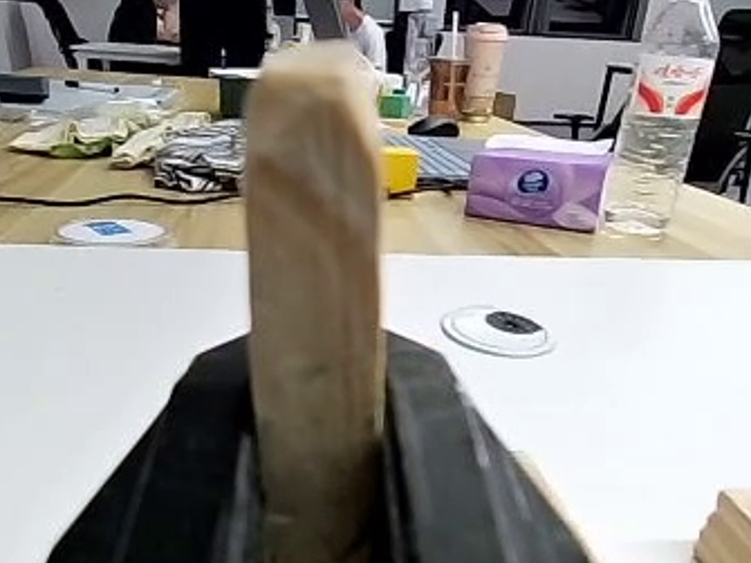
**Guess how far the bottle at (682, 41) is from the lens. (Unit: centimetres) Roughly is fine. Leave out the unit.**
54

**For the purple pack at (518, 187), is its width over 10 cm?**
no

**The length of the purple pack at (518, 187) is what (centimetres)? Roughly is fine. Leave out the unit.**
11

**Please estimate how far the bottle at (682, 41) lies from the purple pack at (518, 187). (Unit: centimetres) Roughly is fine. Leave out the unit.**
16

